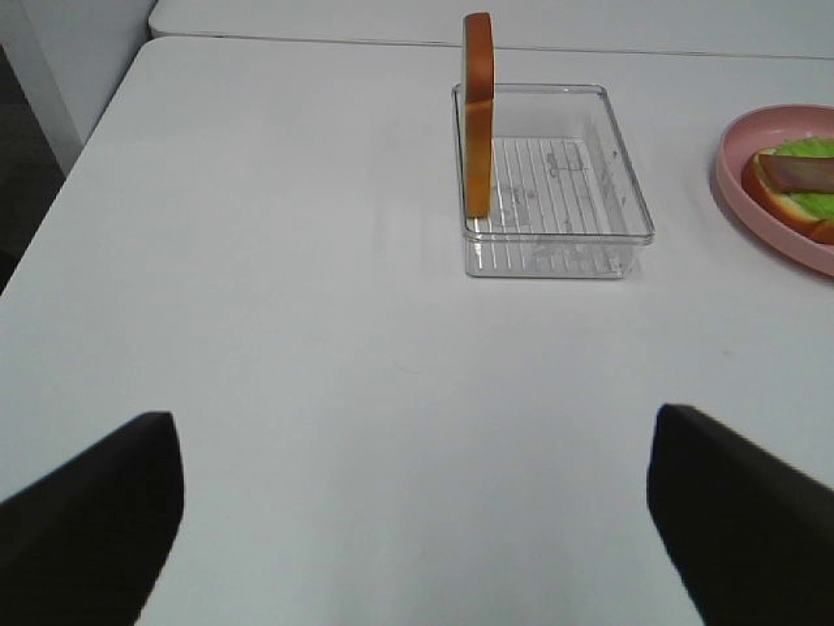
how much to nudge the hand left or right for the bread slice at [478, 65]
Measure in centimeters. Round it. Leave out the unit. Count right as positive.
5

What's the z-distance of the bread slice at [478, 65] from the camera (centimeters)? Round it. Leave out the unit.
44

